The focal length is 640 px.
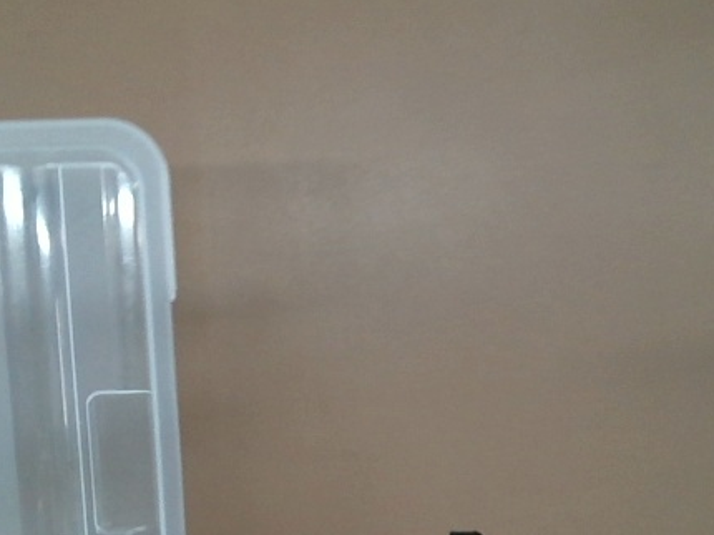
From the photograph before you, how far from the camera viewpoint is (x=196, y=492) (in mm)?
534

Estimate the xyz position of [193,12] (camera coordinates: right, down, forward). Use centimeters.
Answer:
(-13.3, -20.6, 52.4)

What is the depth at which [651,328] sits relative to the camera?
1.954 ft

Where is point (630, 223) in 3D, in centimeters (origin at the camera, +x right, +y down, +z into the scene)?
(23.9, -3.8, 59.0)

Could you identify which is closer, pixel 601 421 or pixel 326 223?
pixel 326 223

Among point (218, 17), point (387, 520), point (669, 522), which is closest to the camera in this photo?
point (218, 17)

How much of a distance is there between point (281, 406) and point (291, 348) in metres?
0.051

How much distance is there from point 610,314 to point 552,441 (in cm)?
12.4

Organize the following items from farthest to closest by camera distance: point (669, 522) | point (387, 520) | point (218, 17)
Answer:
point (669, 522) > point (387, 520) > point (218, 17)

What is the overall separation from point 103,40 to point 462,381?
0.413 m

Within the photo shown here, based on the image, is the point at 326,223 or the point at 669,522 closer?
the point at 326,223

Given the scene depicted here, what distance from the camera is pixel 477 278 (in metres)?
0.569

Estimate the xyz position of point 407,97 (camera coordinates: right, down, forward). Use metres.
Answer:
(0.041, -0.142, 0.555)

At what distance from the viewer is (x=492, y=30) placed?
565 millimetres

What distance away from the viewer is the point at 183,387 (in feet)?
1.742

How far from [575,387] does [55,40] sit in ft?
1.739

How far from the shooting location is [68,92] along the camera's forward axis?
1.671 feet

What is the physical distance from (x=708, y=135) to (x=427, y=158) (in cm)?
25.3

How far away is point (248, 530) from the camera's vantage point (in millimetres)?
542

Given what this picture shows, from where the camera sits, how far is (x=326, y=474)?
0.552 meters

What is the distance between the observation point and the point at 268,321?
541 mm

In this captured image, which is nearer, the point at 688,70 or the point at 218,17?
the point at 218,17

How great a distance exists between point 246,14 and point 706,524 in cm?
61.6
